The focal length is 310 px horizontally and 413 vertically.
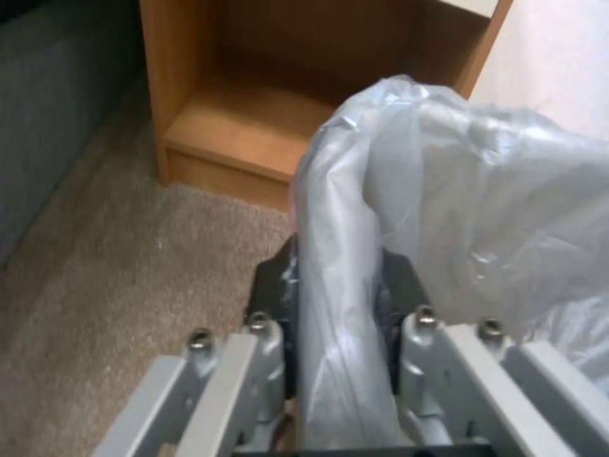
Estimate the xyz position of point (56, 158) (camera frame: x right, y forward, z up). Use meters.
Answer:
(-0.343, 0.413, 0.077)

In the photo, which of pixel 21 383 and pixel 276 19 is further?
pixel 276 19

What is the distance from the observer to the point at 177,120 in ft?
1.50

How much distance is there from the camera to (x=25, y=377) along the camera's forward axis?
303 mm

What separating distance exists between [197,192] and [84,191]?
0.506 feet

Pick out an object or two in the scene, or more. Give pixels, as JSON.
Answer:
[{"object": "garbage bag", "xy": [469, 190]}]

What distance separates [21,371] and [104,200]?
18.9cm

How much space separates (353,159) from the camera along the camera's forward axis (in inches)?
4.69

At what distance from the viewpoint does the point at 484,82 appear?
68.7 centimetres

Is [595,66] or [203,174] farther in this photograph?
[595,66]

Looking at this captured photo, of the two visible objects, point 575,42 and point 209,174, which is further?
point 575,42

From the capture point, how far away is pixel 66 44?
1.291 feet

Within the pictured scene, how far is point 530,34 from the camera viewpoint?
62.8 centimetres

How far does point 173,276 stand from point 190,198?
11.0 cm

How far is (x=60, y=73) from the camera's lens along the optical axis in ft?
1.29

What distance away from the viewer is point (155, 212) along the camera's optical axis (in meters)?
0.45

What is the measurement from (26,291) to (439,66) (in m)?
0.59

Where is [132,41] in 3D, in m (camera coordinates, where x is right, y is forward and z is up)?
(-0.309, 0.535, 0.256)
